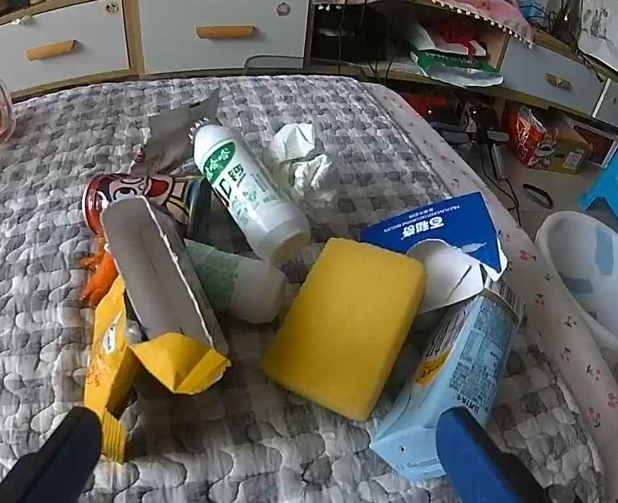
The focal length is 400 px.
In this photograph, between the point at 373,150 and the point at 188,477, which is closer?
the point at 188,477

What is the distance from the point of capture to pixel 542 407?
0.720 ft

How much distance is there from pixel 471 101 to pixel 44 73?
3.825ft

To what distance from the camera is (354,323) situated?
0.196 m

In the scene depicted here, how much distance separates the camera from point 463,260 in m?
0.219

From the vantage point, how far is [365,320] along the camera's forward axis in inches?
7.67

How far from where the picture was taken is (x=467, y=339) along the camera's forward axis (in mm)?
185

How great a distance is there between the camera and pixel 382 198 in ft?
1.141

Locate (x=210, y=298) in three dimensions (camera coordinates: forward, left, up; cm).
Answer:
(22.4, 5.7, -2.6)

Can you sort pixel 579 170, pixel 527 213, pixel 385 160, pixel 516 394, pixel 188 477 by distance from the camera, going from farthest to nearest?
pixel 579 170
pixel 527 213
pixel 385 160
pixel 516 394
pixel 188 477

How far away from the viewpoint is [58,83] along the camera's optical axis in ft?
2.453

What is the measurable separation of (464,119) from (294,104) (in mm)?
809

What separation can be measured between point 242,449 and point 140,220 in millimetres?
125

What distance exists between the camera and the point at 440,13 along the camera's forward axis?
0.958m

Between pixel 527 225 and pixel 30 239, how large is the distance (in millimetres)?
1014

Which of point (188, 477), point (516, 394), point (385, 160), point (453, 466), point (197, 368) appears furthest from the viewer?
point (385, 160)

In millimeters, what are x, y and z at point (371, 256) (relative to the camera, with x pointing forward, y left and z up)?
(213, -33, -2)

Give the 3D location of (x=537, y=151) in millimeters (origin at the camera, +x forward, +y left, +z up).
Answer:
(1081, -715, 329)

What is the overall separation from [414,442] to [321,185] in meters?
0.162

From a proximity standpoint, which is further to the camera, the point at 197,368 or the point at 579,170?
the point at 579,170

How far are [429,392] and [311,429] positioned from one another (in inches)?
2.67

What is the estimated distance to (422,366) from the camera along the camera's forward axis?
0.205 metres

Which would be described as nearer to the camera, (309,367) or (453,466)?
(453,466)
